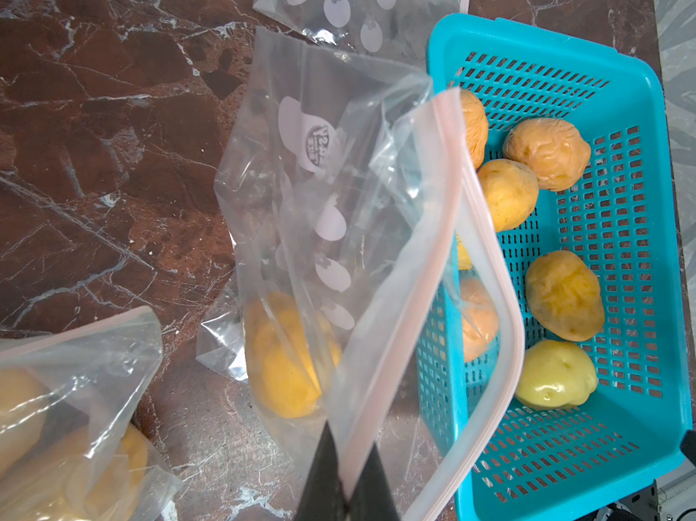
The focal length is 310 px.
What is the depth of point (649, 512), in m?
0.399
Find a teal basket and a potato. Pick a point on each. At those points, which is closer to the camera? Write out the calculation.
Teal basket: at (562, 462), depth ≈ 27.0 cm
Potato: at (565, 303), depth ≈ 31.0 cm
Comparison: 27.0 < 31.0
Closer to the camera: teal basket
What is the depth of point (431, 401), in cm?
27.0
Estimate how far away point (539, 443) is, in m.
0.289
